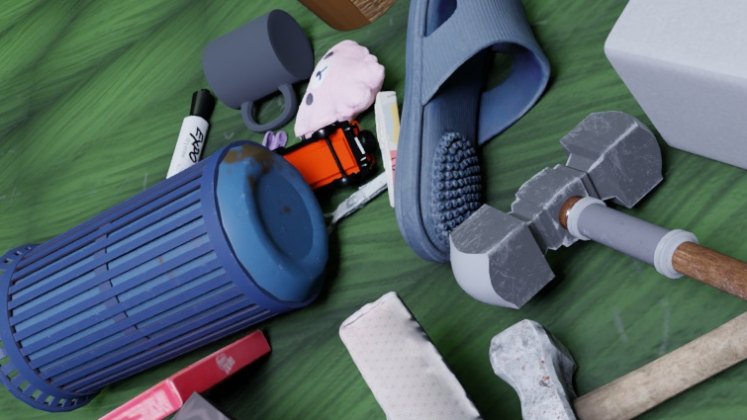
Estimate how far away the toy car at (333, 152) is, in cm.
72.9
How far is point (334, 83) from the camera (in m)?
0.733
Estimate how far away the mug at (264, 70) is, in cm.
84.2
